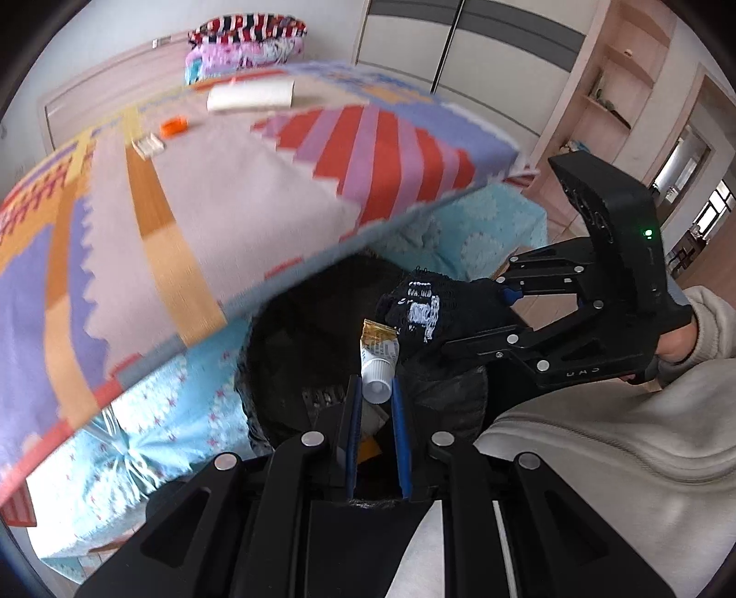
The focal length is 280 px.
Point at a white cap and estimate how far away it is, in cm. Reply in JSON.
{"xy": [376, 372], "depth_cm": 12.5}
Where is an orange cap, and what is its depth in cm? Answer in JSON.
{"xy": [177, 125], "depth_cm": 18.5}
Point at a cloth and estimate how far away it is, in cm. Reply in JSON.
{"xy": [392, 158], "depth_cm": 21.5}
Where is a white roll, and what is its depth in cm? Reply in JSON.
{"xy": [269, 92], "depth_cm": 22.1}
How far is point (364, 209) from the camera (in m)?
0.18
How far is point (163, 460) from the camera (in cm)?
26.1
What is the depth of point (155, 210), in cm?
13.6
